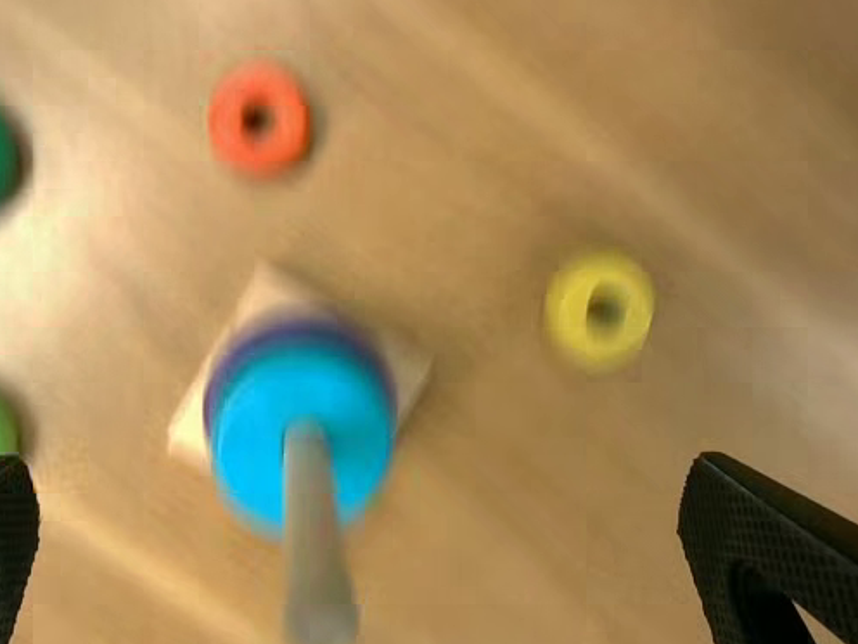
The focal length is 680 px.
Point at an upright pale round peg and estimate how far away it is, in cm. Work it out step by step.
Position in the image: (317, 565)
Edges: (282, 541), (343, 540)
Size in the image = √((343 − 282)² + (541 − 540)²) = 61 px
Real size ≈ 1.3 cm
Depth = focal length × real size / size in the image = 680 × 1.3 / 61 = 14.5 cm
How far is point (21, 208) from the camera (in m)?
0.289
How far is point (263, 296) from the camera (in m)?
0.280
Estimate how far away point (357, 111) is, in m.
0.301
